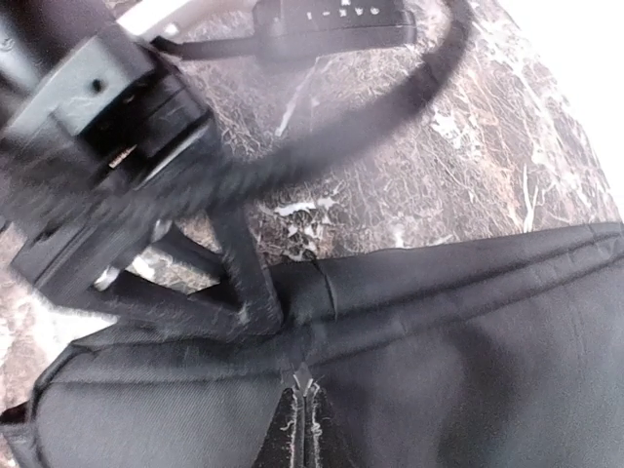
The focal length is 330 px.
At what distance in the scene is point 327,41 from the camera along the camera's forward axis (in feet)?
0.277

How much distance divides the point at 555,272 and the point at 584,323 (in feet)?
0.110

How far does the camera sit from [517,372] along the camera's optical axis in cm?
12.1

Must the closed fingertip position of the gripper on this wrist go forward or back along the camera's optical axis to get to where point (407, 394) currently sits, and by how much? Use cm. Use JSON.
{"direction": "forward", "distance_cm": 2.5}

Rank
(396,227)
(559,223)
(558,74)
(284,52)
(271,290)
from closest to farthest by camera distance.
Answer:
(284,52)
(271,290)
(396,227)
(559,223)
(558,74)

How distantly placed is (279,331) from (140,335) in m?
0.058

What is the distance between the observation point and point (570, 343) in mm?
126

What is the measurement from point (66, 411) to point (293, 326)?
0.101 m

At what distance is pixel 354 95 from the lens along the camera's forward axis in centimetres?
24.1

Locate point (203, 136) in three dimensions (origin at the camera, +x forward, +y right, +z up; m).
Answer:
(0.067, -0.021, 0.021)

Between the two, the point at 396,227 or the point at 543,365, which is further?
the point at 396,227

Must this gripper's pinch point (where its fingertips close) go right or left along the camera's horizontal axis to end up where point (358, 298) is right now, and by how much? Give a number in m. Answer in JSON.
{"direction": "right", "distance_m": 0.022}

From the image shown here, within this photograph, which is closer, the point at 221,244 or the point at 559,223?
the point at 221,244

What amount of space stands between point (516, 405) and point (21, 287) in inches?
11.52

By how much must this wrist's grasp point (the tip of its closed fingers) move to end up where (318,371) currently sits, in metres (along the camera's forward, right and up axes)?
(0.029, 0.006, -0.002)

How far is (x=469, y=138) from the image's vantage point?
25.5 cm

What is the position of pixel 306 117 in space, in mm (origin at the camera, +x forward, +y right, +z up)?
(229, 2, 84)

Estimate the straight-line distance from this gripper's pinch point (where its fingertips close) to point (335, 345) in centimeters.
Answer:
3.6

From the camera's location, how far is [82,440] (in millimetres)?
92

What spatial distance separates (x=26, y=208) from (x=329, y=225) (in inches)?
6.97

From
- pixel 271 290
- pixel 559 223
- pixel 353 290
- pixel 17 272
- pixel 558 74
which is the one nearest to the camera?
pixel 17 272

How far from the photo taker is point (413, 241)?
0.224 m

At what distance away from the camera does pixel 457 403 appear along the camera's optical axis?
4.61 inches

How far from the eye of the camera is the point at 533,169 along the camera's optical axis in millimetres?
265

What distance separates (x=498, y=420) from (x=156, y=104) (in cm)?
16.8

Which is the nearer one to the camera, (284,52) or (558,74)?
(284,52)

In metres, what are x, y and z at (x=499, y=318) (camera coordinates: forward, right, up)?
(0.132, 0.090, -0.038)
